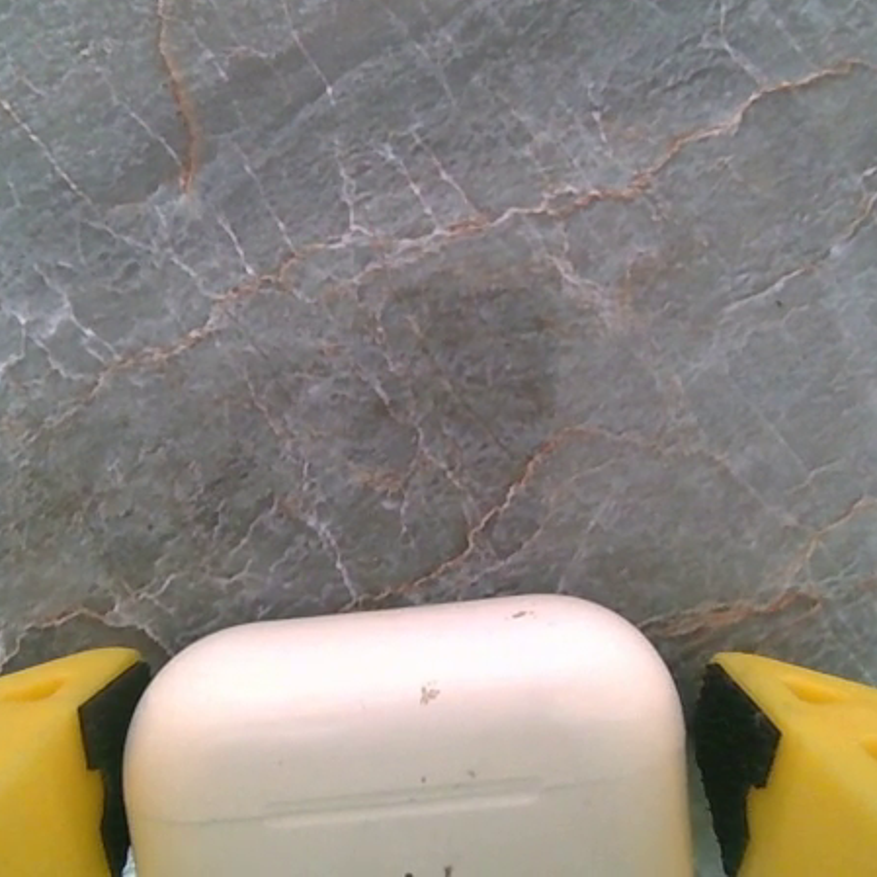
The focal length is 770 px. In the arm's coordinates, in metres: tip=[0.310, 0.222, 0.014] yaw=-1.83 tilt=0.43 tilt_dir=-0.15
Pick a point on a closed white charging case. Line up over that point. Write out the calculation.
Closed white charging case: pixel (407, 741)
Going straight down, the gripper lands at: (426, 689)
Offset right in the image ≈ -0.001 m
Offset up in the image ≈ 0.004 m
Image right, in the arm's axes = (cos(yaw), sin(yaw)) = (cos(-1.83), sin(-1.83)) = (-0.256, -0.967)
Image up, in the arm's axes = (-sin(yaw), cos(yaw)) = (0.967, -0.256)
Move = offset right × image right + offset up × image up = -0.001 × (-0.256, -0.967) + 0.004 × (0.967, -0.256) = (0.004, 0.000) m
Goal = tip + move = (0.310, 0.222) + (0.004, 0.000) = (0.314, 0.222) m
Length of the move = √(0.004² + 0.000²) = 0.004 m
Lined up before the move (within 0.02 m)? 0.004 < 0.02, so yes
